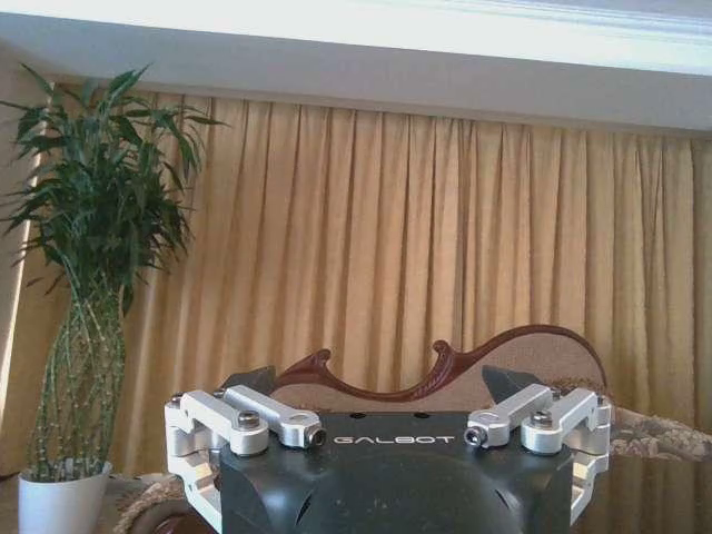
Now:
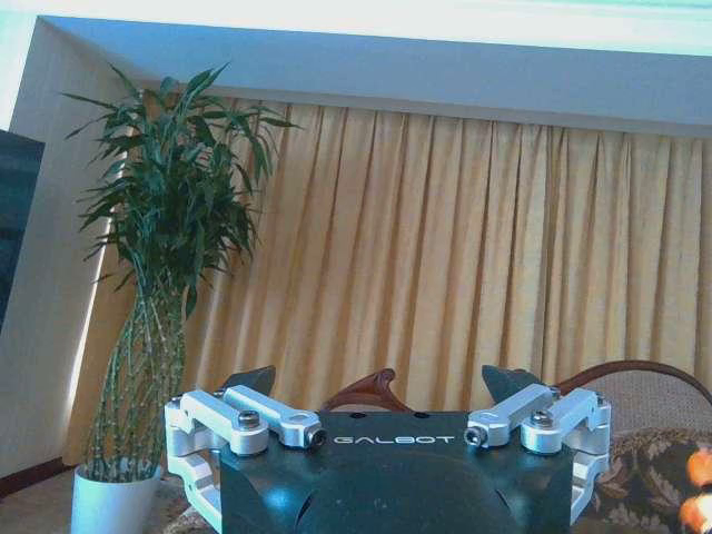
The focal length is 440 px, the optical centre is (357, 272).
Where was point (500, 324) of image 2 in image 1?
[423, 301]
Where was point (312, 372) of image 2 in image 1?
[252, 358]
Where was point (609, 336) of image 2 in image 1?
[516, 305]
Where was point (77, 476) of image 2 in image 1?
[21, 480]
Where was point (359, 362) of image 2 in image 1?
[297, 344]
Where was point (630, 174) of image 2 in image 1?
[529, 161]
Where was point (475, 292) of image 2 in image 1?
[400, 273]
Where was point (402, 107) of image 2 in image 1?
[327, 102]
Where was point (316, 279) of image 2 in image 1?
[251, 270]
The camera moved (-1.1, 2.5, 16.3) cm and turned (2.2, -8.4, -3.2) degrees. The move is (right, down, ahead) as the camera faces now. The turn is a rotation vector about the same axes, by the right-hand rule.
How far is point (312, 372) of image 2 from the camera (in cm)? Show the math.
In image 1: (252, 358)
Lens distortion: small
Corrected for the turn = (252, 358) rotated by (-2.2, 8.4, 3.2) degrees = (313, 369)
Disparity in y = 369 - 372 = -3 px, too small to triangulate
Depth by eye: about 244.9 cm
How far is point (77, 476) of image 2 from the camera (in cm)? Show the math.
In image 1: (21, 480)
Lens distortion: small
Corrected for the turn = (21, 480) rotated by (-2.2, 8.4, 3.2) degrees = (99, 464)
Disparity in x = 99 - 77 = 22 px
Pixels from centre = 99 - 357 = -258 px
Depth = (focal length * move right - pixels from centre * move ahead) / disparity = (440 * (-1.1) - (-258) * 16.3) / 22 = (-484 - (-4205.4)) / 22 = 3721.4 / 22 = 169.2 cm
